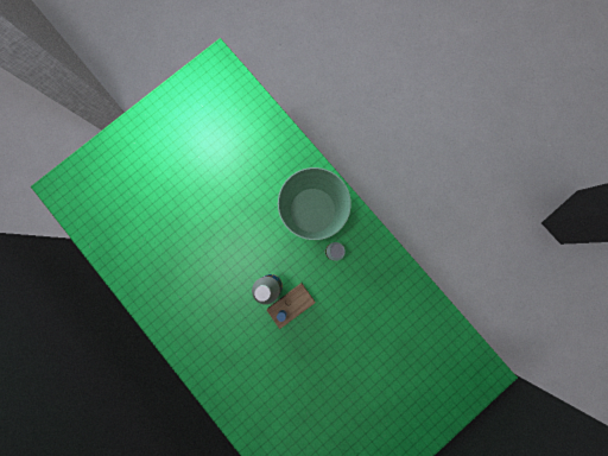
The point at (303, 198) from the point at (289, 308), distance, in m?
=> 0.273
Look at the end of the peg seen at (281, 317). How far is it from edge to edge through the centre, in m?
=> 0.020
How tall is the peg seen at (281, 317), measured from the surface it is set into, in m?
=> 0.038
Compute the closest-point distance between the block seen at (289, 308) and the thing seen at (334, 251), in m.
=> 0.089
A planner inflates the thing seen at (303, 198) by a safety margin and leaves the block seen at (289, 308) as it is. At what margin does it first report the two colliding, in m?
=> 0.115
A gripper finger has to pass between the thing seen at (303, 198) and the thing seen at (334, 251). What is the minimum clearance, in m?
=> 0.024
